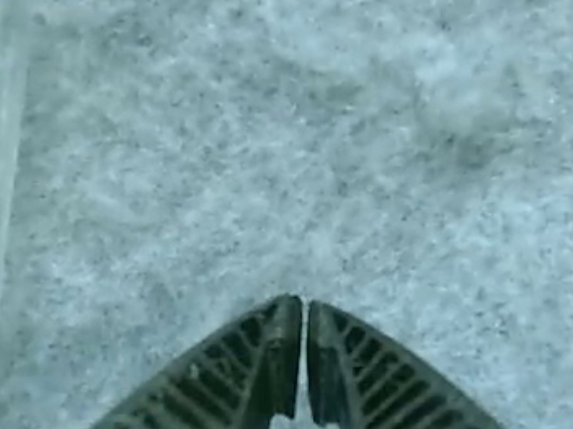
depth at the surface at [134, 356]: 0.148 m
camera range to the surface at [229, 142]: 0.153 m
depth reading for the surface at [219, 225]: 0.150 m
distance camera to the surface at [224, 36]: 0.156 m
